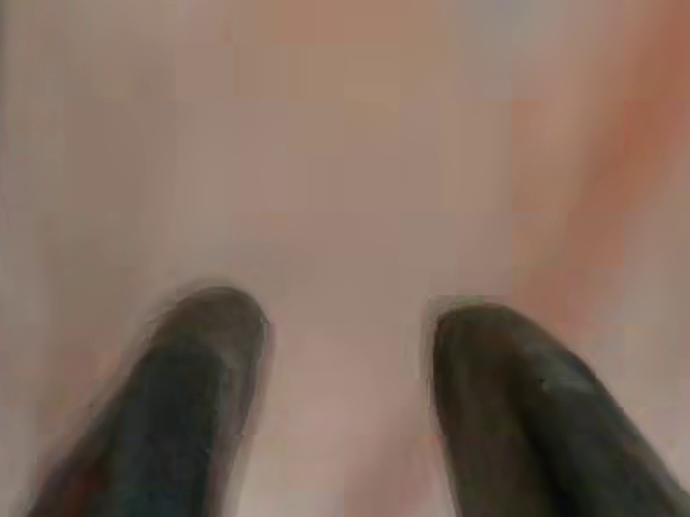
Guess how far the point at (514,327) is from the lens.
Options: 17 cm | 8 cm | 4 cm
Answer: 8 cm
What's the distance from my viewpoint to the point at (488,413)?
Options: 7 cm | 11 cm
Answer: 7 cm
Say whether the point at (556,418) is located less than 4 cm from the camera that shot this.
Options: Yes | No
Answer: No
Compute the norm of the vector from the point at (142,439) to the point at (556,418).
Options: 11 cm | 4 cm | 5 cm | 8 cm
Answer: 4 cm
